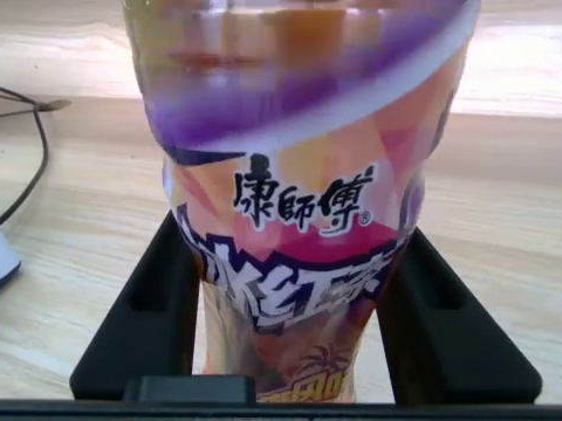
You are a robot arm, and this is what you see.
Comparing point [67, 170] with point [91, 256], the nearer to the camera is point [91, 256].
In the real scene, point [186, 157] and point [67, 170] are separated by 0.38 m, point to point.
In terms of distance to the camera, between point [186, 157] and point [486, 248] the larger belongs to point [486, 248].
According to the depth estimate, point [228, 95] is 0.06 m from the camera.
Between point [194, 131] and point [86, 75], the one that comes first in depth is point [194, 131].
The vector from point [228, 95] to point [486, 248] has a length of 0.25 m.
